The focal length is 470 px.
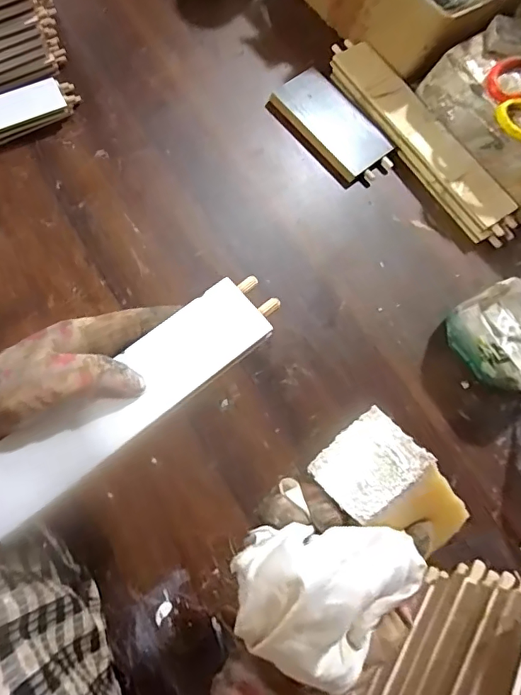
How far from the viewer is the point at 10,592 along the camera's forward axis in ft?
0.82

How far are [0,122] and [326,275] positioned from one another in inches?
16.27

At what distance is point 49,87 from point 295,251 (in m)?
0.35

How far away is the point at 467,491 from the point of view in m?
0.54

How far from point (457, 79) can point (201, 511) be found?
54.6 cm

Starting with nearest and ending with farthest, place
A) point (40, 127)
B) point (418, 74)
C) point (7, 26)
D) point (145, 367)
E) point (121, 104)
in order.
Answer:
point (145, 367)
point (7, 26)
point (40, 127)
point (121, 104)
point (418, 74)

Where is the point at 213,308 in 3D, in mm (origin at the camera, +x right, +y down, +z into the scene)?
(-32, -28, 299)

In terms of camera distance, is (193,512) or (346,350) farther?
(346,350)

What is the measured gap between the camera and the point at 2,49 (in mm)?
433

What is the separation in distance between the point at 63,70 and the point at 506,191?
0.56m

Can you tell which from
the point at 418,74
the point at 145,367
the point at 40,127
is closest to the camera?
the point at 145,367

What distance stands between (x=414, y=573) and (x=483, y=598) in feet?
0.58

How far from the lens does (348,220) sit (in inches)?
22.76

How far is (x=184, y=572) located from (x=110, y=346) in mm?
273

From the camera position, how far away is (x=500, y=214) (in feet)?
1.96

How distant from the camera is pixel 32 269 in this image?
470mm

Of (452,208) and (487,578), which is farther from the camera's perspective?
(452,208)

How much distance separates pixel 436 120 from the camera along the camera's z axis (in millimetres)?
574

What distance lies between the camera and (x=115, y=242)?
49.9 cm

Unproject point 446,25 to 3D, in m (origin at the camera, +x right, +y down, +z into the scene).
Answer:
(0.208, -0.368, 0.516)

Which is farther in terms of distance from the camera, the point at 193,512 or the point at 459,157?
the point at 459,157

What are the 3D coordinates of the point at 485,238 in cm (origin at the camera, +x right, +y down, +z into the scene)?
(25.6, -13.7, 59.1)

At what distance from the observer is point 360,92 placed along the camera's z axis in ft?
1.89
